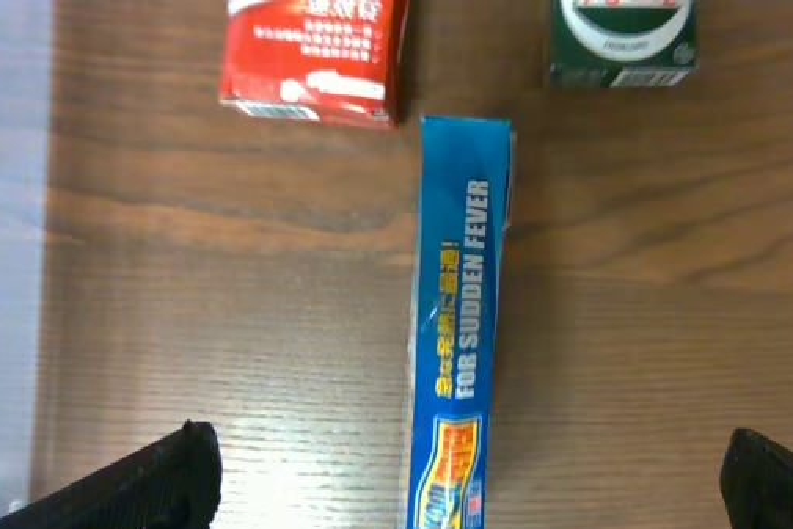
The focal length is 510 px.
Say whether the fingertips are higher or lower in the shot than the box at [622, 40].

The fingertips are lower in the shot.

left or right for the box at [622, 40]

It's right for the box at [622, 40].

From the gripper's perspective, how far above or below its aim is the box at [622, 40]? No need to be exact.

I'd say 7 cm up.

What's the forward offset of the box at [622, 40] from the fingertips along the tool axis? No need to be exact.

Around 16 cm to go.

